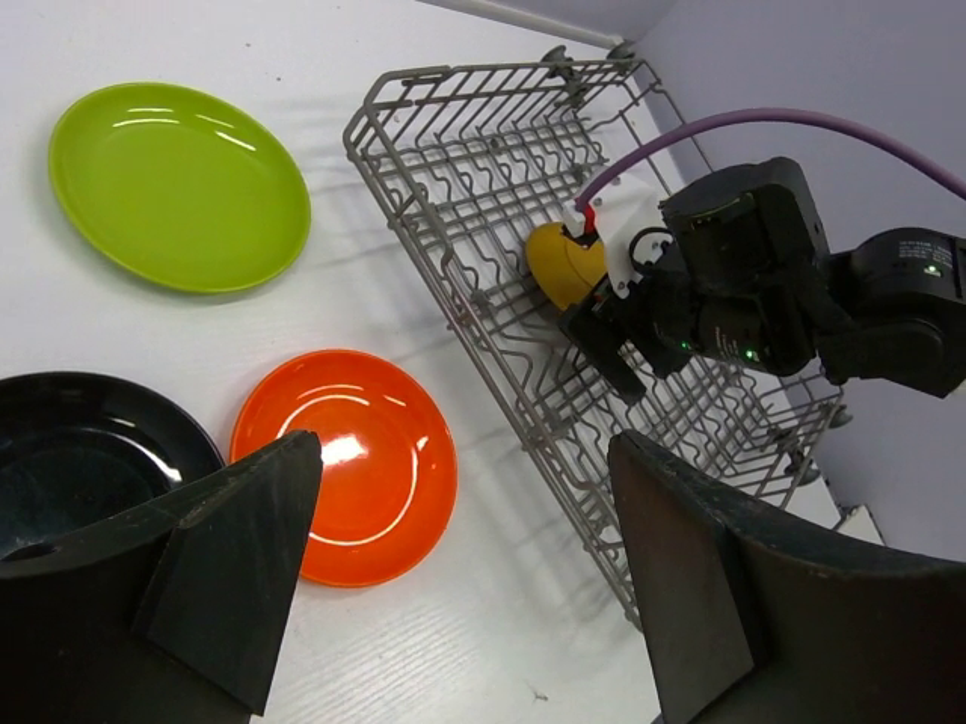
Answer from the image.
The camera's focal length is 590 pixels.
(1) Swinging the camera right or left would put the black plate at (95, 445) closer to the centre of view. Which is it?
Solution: Left.
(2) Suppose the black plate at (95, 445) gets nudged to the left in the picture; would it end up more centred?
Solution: No.
